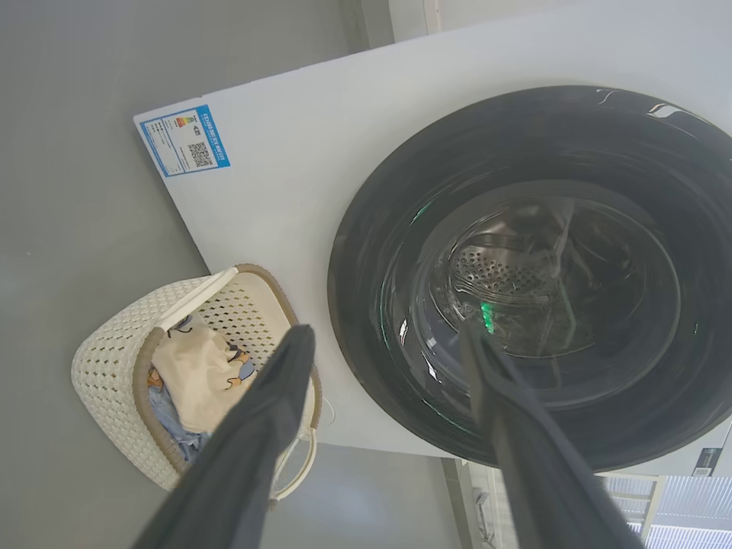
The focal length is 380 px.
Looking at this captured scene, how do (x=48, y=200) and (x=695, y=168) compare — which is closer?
(x=695, y=168)

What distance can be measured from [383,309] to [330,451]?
1.869 ft

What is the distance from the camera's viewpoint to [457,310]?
501 millimetres

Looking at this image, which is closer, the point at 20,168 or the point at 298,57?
the point at 20,168

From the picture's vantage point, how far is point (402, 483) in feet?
4.342

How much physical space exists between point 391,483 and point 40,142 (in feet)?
4.068

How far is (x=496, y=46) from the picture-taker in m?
0.298

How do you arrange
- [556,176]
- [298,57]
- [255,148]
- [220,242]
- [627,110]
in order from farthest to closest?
[298,57]
[220,242]
[255,148]
[556,176]
[627,110]

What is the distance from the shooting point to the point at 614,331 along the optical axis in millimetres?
418

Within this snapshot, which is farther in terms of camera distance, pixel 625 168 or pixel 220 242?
pixel 220 242

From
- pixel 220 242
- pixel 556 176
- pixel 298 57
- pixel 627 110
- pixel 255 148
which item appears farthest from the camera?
pixel 298 57

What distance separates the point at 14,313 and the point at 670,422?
2.206ft

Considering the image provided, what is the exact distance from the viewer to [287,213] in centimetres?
44.2

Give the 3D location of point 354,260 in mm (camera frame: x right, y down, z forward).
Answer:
(-11, -15, 412)

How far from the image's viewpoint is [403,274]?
427 mm

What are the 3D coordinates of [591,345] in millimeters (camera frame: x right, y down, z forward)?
(277, 88, 441)

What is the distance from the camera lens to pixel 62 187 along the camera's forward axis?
0.397m

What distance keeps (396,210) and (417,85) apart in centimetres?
11.4

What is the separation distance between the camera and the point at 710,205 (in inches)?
10.98

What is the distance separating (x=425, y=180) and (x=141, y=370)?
0.996 ft

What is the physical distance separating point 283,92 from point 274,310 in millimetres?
274

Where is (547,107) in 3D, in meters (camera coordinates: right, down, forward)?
(0.147, -0.135, 0.288)

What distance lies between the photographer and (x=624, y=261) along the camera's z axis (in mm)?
372
